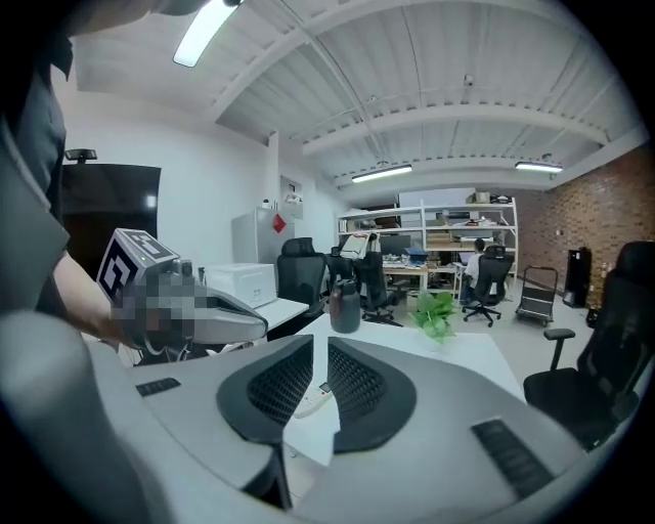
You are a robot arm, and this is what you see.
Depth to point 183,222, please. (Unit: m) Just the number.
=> 1.2
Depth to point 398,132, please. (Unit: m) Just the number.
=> 1.9
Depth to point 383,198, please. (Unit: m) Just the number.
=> 4.0
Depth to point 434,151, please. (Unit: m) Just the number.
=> 2.2
